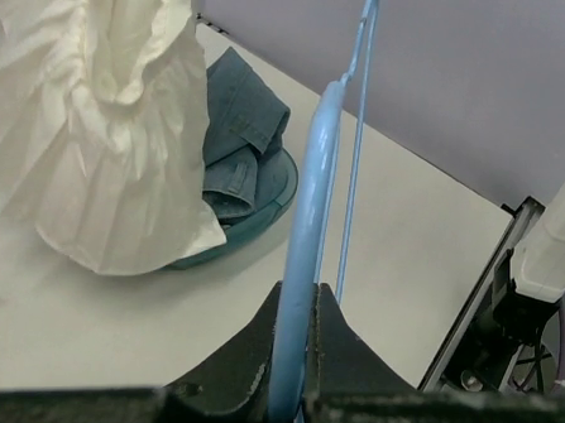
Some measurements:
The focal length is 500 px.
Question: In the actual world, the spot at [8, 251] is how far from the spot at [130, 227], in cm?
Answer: 23 cm

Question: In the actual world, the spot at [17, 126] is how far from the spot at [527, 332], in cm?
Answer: 57 cm

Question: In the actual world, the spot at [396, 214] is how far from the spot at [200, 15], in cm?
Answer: 62 cm

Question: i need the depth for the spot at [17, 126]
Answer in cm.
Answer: 44 cm

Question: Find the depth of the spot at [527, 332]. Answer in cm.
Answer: 56 cm

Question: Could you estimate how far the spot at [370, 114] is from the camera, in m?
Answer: 0.96 m

